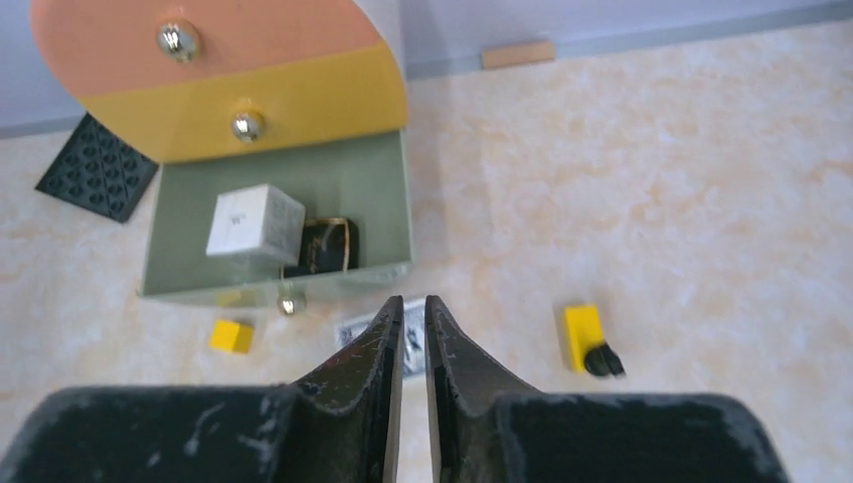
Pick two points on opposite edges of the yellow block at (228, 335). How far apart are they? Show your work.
Physical span ≈ 3.3 cm
Edge pixels: (213, 332), (251, 341)
Span in the image = √((251 − 213)² + (341 − 332)²) = 39 px
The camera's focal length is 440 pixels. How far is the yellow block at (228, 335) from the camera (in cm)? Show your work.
Depth = focal length × physical span / span in the image = 440 × 3.3 / 39 = 37.2 cm
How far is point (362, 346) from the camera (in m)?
0.098
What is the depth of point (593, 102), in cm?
43.0
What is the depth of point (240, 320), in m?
0.413
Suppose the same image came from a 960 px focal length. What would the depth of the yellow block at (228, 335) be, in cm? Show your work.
Depth = focal length × physical span / span in the image = 960 × 3.3 / 39 = 81.2 cm
